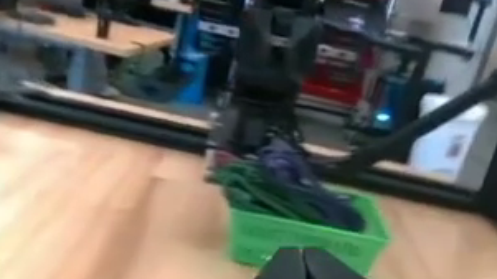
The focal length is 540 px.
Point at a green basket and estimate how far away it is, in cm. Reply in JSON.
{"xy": [265, 233], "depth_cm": 47.4}
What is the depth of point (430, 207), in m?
0.671
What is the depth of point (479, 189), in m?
0.764
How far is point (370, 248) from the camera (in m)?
0.488
